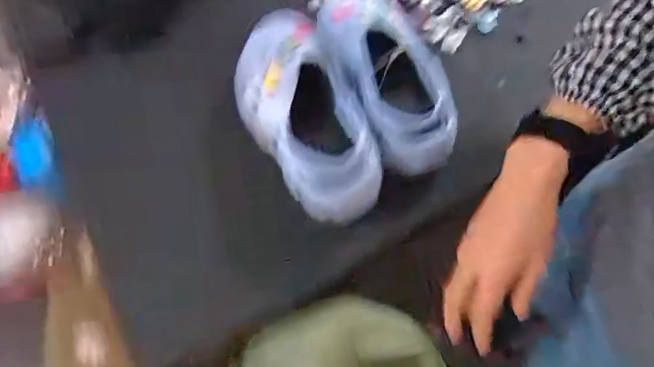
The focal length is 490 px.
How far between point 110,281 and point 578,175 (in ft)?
1.750

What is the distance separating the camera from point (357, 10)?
58.2 cm

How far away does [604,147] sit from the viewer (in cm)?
35.7

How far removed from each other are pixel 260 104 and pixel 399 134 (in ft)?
0.513

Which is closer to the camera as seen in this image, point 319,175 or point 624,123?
point 624,123

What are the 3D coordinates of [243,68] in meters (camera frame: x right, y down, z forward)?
(-0.096, -0.135, 0.584)

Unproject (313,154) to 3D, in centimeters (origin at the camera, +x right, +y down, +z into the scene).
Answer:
(-1.2, -2.9, 48.4)

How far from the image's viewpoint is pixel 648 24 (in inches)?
13.27

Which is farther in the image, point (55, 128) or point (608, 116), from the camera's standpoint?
point (55, 128)

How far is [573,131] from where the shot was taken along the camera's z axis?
1.199 feet

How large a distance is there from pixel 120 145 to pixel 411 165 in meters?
0.370

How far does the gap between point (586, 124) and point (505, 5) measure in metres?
0.378

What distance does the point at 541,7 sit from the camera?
2.234 ft

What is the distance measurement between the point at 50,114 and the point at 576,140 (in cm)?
58.9

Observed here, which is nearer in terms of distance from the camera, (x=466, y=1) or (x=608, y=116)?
(x=608, y=116)

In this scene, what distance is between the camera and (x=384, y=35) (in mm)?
537

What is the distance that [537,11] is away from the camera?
0.674 metres

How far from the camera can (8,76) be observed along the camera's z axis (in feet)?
2.262

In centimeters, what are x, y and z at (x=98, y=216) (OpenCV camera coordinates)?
(-27.3, 3.9, 62.7)

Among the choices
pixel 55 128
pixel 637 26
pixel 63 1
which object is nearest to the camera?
pixel 637 26

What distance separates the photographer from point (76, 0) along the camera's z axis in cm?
96.2

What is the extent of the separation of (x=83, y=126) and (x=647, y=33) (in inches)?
24.38

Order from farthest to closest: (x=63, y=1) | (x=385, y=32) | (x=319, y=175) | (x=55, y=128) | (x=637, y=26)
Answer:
(x=63, y=1) → (x=55, y=128) → (x=385, y=32) → (x=319, y=175) → (x=637, y=26)
